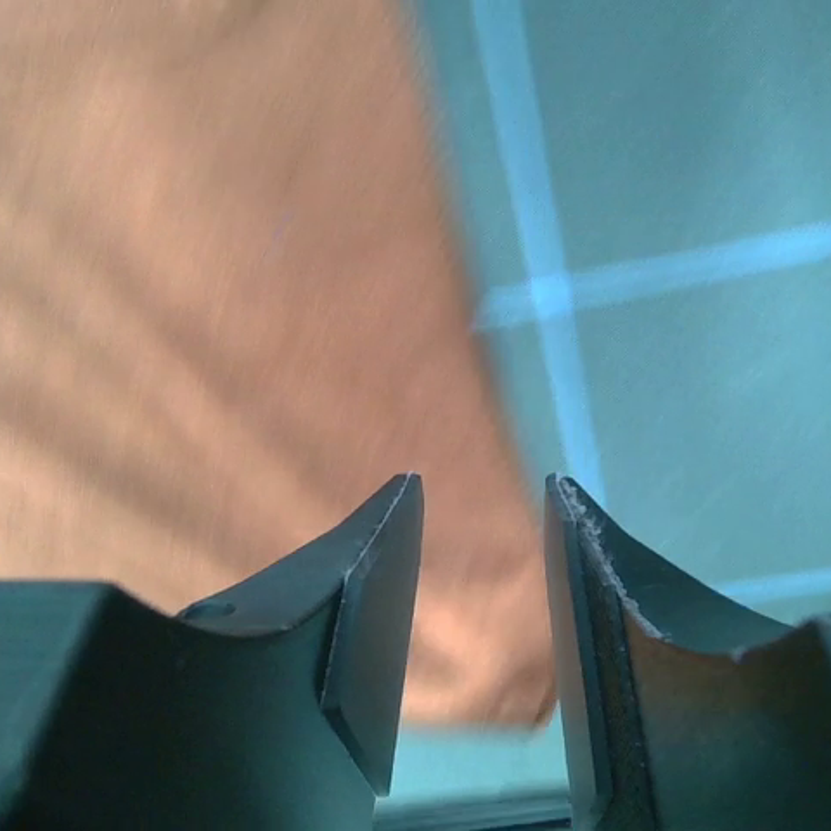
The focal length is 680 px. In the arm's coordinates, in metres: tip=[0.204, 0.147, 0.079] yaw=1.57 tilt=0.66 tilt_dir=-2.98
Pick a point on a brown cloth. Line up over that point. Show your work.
Brown cloth: at (203, 303)
Where the gripper would land: (511, 424)
Offset right in the picture ≈ -0.096 m
Offset up in the picture ≈ 0.037 m
Picture right, in the arm's axes = (cos(yaw), sin(yaw)) = (cos(1.57), sin(1.57)) = (0.001, 1.000)
Picture up, in the arm's axes = (-sin(yaw), cos(yaw)) = (-1.000, 0.001)
Move = offset right × picture right + offset up × picture up = -0.096 × (0.001, 1.000) + 0.037 × (-1.000, 0.001) = (-0.037, -0.096) m
Goal = tip + move = (0.204, 0.147) + (-0.037, -0.096) = (0.167, 0.051) m
Length of the move = √((-0.037)² + (-0.096)²) = 0.103 m
Already lined up (within 0.02 m)? 0.103 ≥ 0.02, so no
